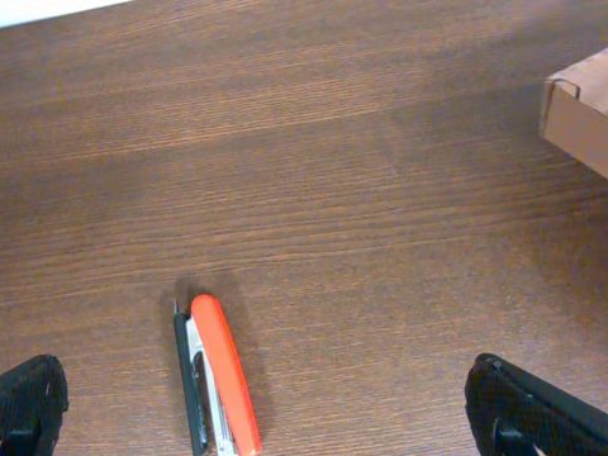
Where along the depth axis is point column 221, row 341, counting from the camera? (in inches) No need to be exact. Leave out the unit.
10
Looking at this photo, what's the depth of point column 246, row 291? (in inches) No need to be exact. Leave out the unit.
11
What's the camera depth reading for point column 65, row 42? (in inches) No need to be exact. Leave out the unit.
14
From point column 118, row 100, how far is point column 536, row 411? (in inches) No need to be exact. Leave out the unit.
14
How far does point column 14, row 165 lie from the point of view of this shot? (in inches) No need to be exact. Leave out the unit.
13
